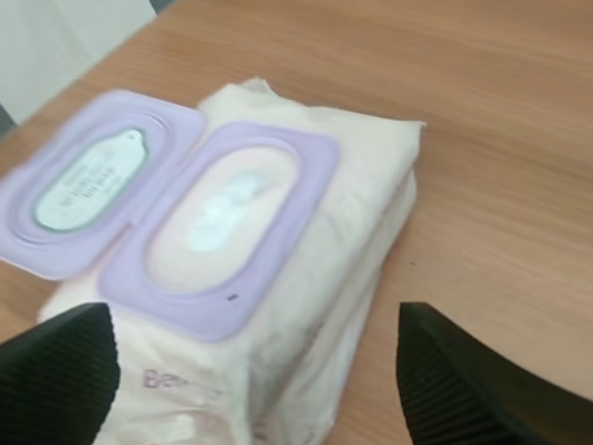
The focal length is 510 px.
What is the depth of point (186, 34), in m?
0.42
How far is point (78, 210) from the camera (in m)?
0.22
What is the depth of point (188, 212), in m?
0.21
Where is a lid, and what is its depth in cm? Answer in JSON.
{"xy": [49, 218], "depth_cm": 22.0}
